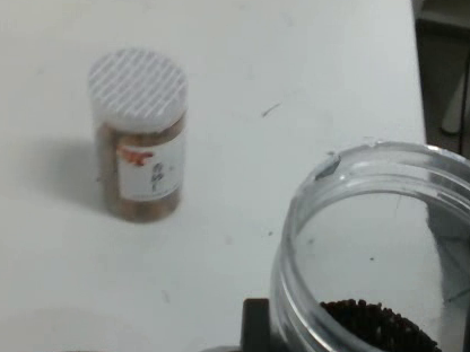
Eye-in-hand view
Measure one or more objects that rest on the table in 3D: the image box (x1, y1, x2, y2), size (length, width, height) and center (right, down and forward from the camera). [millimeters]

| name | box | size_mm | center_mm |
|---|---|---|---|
| spice jar | [88, 49, 188, 222] | [62, 60, 117] | [-68, -21, 502] |

